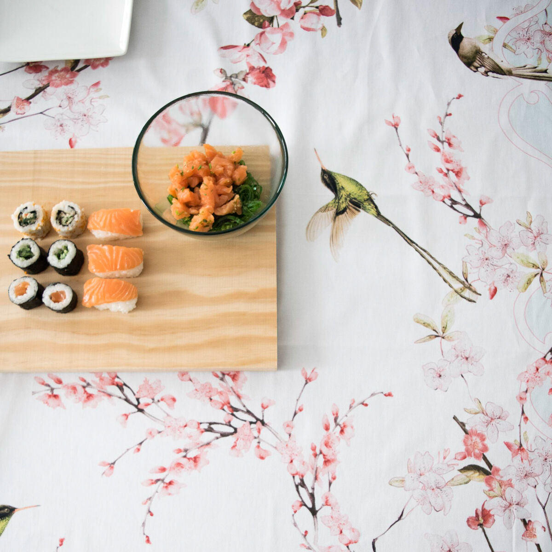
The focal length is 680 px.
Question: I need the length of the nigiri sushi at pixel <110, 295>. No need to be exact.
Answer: 0.05 metres.

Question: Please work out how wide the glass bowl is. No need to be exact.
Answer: 0.16 metres.

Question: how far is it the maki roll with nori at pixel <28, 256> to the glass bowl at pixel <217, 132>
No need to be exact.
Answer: 0.24 metres.

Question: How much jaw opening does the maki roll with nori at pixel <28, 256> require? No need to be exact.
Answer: 0.03 metres.

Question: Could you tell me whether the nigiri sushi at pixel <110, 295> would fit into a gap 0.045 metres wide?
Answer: Yes.

